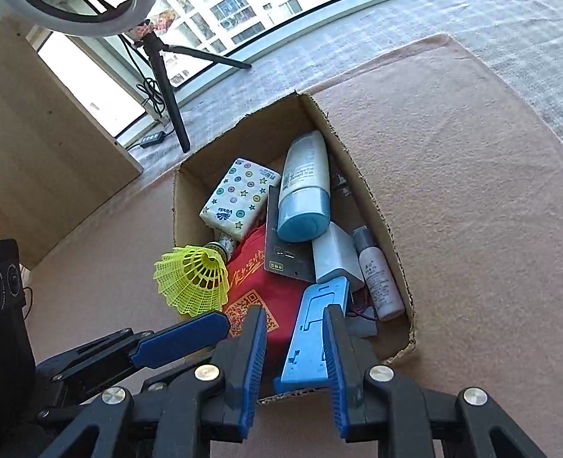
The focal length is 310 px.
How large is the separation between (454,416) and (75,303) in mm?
578

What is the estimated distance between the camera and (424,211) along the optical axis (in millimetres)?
244

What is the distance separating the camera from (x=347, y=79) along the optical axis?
364 mm

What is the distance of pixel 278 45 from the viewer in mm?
488

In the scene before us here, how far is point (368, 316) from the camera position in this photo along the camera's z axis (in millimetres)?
208

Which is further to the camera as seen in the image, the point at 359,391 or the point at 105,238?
the point at 105,238

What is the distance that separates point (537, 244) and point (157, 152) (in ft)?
1.838

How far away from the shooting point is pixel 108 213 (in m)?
0.515

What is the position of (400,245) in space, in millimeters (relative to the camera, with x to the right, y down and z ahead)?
(97, 14, 242)

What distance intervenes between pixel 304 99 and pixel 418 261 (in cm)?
18.9

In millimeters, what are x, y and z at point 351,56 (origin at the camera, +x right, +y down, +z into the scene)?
(99, -248, 388)

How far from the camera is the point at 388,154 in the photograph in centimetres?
28.5

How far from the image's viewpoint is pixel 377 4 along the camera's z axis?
1.412 feet

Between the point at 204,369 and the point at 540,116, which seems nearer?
the point at 204,369

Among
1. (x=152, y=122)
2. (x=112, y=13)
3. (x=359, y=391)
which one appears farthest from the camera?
(x=152, y=122)

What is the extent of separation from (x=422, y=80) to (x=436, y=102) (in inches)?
1.71

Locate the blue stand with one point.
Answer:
(317,333)

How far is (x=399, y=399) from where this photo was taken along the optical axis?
0.064 meters
